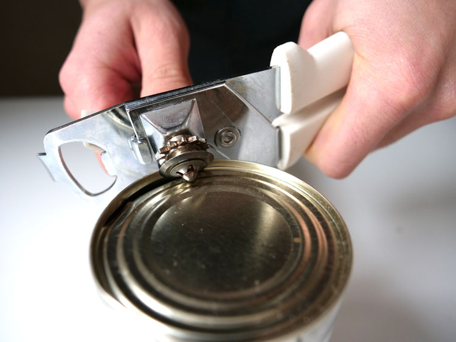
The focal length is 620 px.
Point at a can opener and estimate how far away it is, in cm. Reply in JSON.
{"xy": [213, 121], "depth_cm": 19.2}
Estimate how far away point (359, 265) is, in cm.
23.8
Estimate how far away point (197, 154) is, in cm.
17.9
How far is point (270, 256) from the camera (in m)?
0.17
